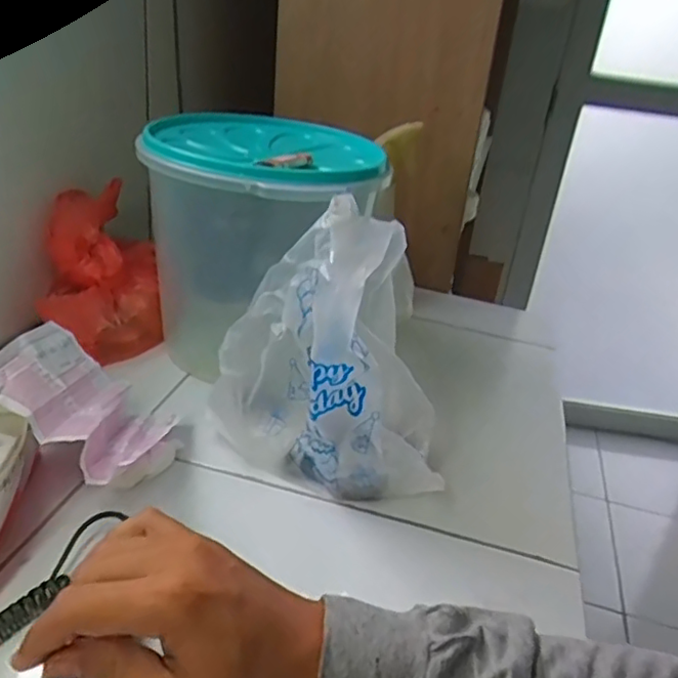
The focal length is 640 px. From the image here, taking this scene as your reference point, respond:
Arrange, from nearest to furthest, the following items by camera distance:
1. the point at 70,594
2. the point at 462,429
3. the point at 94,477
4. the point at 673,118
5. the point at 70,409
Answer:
the point at 70,594 < the point at 94,477 < the point at 70,409 < the point at 462,429 < the point at 673,118

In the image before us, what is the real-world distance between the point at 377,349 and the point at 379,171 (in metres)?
0.213

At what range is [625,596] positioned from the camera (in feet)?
4.857

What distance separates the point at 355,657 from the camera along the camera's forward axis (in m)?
0.329

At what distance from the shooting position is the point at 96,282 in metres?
0.685

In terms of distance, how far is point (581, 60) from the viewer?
168.8cm

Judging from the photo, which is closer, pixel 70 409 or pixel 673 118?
pixel 70 409

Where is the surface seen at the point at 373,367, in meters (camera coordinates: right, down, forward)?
(0.026, 0.022, 0.494)

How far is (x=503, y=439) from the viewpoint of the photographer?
102.6cm

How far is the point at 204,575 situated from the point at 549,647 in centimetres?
20.0

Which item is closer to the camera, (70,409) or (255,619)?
(255,619)

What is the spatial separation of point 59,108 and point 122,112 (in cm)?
7.5

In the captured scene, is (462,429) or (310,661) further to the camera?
(462,429)

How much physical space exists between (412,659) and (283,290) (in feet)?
1.037

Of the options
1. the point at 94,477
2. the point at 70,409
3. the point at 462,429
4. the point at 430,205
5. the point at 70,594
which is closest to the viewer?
the point at 70,594

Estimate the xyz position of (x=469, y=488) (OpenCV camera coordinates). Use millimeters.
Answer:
(222, 253, 1095)

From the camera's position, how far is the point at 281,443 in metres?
0.568

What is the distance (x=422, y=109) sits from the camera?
2.894 feet

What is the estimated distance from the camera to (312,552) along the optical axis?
0.532m

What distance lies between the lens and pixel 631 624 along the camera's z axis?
1.390m

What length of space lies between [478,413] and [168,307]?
536 millimetres

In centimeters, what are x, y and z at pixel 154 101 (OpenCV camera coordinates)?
(-24.9, -31.9, 86.7)

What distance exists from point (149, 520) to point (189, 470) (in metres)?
0.176
